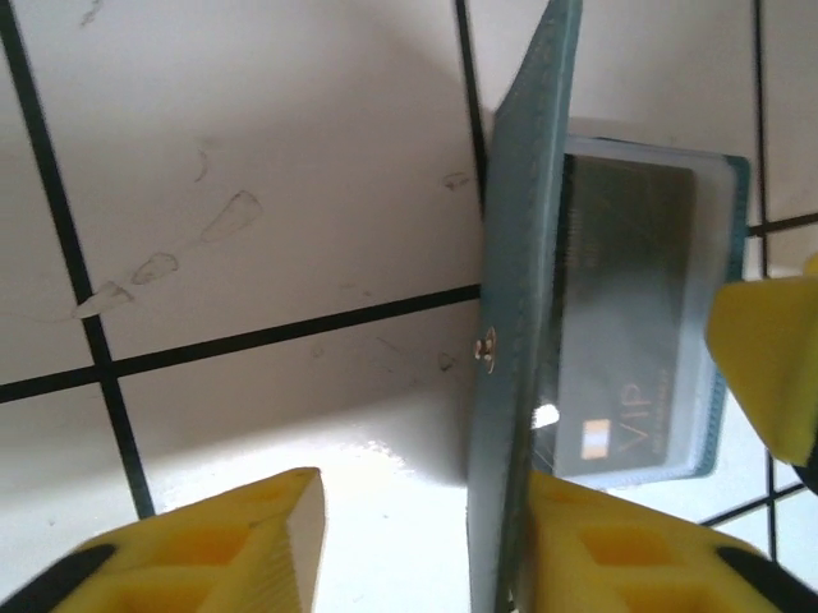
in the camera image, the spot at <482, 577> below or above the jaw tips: below
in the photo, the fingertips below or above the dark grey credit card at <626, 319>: below
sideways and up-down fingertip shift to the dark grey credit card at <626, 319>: right: 2.4 in, up: 0.2 in
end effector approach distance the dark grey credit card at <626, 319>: 2.3 in
